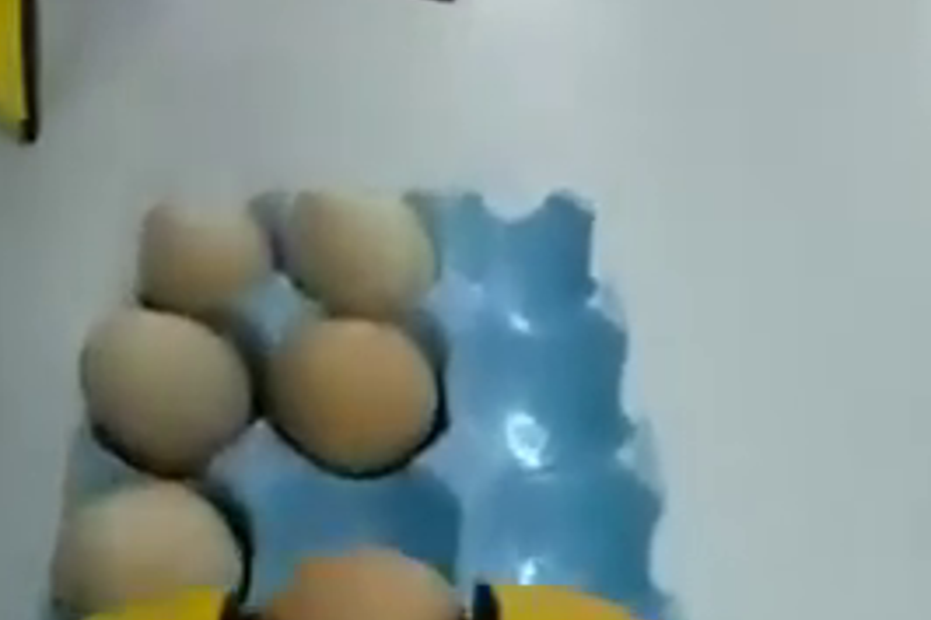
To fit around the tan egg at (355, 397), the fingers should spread 4.0 cm.
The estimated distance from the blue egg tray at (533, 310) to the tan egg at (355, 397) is 7.1 cm.
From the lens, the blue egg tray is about 21.2 cm away.
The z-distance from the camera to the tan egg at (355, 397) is 16.7 cm.
